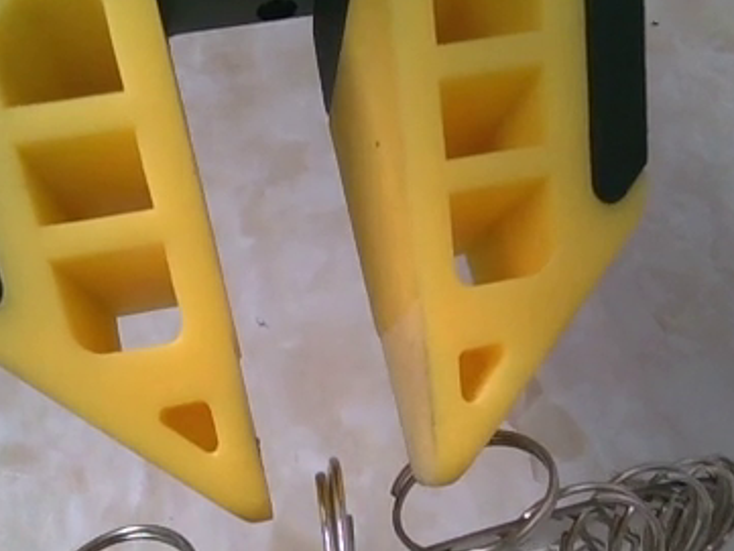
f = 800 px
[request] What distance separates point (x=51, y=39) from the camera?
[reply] approx. 79 millimeters
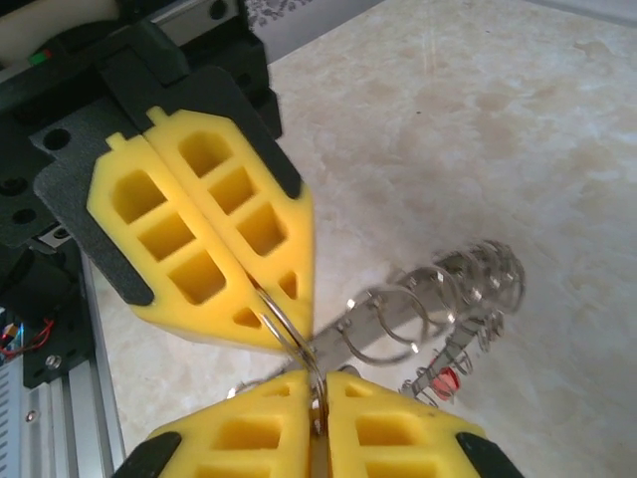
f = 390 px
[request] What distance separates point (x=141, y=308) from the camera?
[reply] approx. 88 millimeters
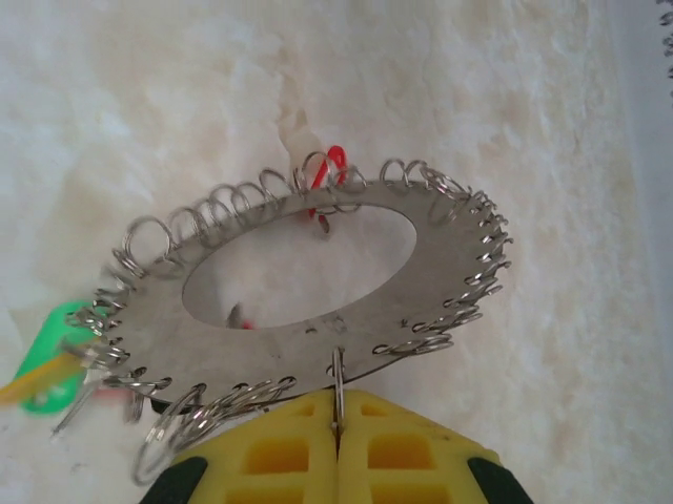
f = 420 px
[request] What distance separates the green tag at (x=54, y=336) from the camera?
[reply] approx. 152 millimeters
